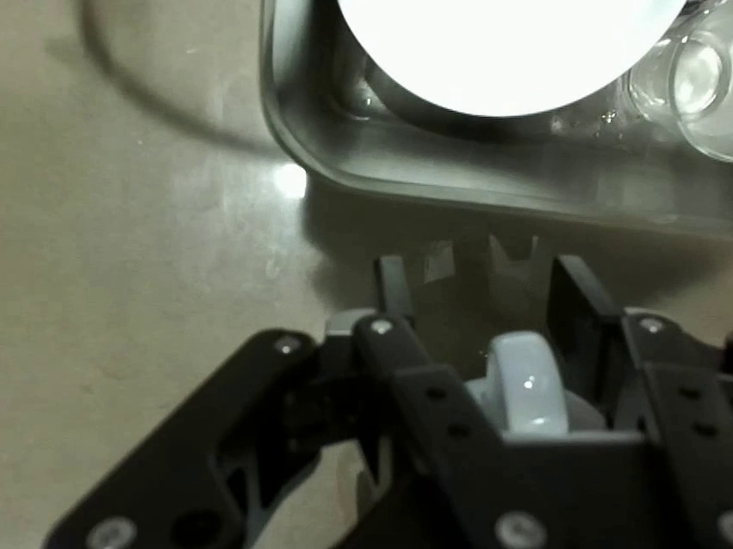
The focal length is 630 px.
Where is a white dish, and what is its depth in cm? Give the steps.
Location: (505, 18)
Edges: (347, 23), (671, 23)
Size in the image = 671 - 347 = 324 px
Actual size: about 13.9 cm
Distance = focal length * actual size / size in the image = 630 * 13.9 / 324 = 27.0 cm
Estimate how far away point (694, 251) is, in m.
0.192
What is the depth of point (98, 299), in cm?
20.4
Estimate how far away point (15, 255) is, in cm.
20.0
